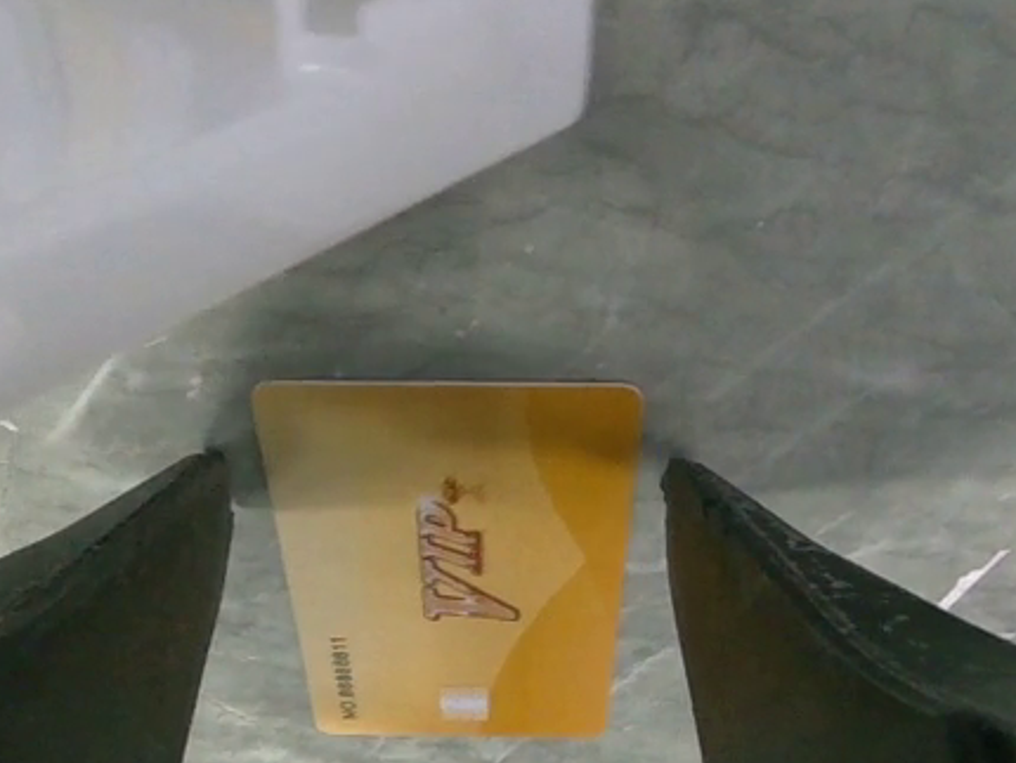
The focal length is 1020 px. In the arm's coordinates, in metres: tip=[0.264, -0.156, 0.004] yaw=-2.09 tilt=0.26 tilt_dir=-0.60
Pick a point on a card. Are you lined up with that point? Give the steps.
Card: pixel (445, 485)
Going straight down, the gripper lands at: (447, 471)
Gap right in the image: about -0.001 m
Gap up in the image: about -0.003 m
Image right, in the arm's axes = (cos(yaw), sin(yaw)) = (cos(-2.09), sin(-2.09)) = (-0.496, -0.868)
Image up, in the arm's axes = (-sin(yaw), cos(yaw)) = (0.868, -0.496)
Move = gap right * image right + gap up * image up = -0.001 * (-0.496, -0.868) + (-0.003) * (0.868, -0.496) = (-0.002, 0.002) m
Goal = tip + move = (0.264, -0.156) + (-0.002, 0.002) = (0.262, -0.154) m
Length of the move = sqrt((-0.002)^2 + 0.002^2) = 0.003 m
Lined up (within 0.02 m)? 0.003 < 0.02, so yes
